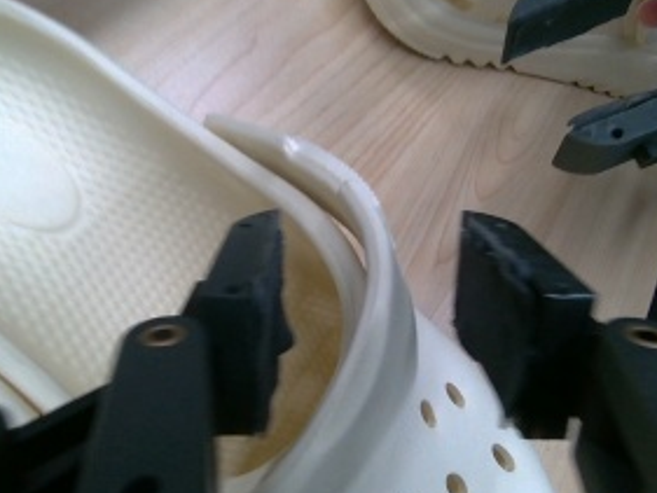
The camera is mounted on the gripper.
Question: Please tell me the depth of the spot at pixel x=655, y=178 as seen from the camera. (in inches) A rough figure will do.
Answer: 13 in

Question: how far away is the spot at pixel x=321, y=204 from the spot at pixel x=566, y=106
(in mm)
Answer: 251 mm

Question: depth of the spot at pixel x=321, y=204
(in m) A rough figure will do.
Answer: 0.12 m

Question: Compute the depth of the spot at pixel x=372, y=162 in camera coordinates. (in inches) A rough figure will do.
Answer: 9 in

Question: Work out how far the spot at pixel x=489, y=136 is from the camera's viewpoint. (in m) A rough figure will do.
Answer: 0.27 m

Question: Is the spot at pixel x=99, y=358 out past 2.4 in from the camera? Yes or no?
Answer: yes

